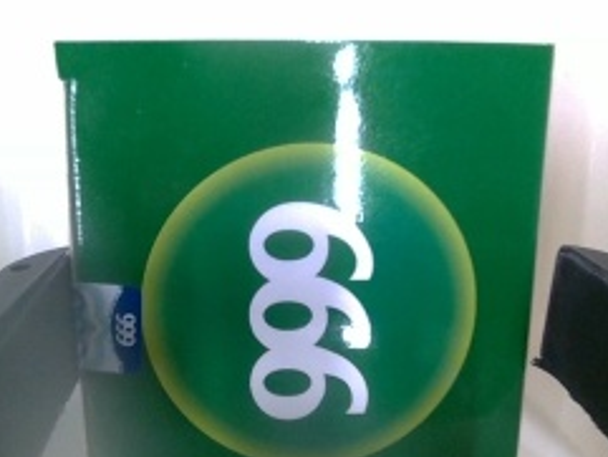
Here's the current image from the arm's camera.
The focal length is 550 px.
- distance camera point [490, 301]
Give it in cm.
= 8.4
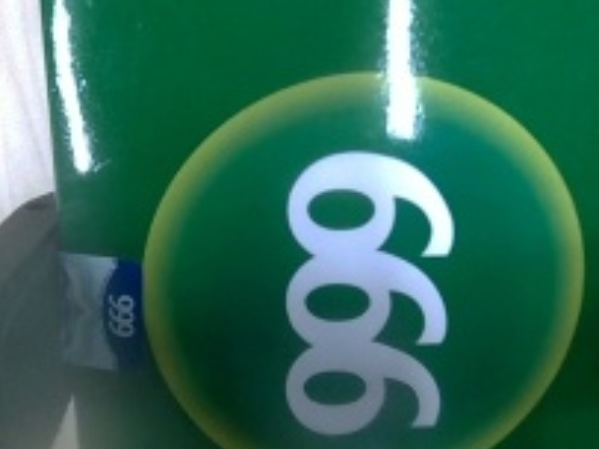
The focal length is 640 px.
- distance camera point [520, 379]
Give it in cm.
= 8.3
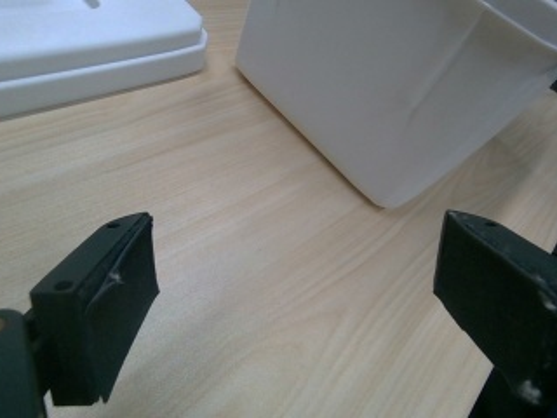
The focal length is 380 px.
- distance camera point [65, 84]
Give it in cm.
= 21.4
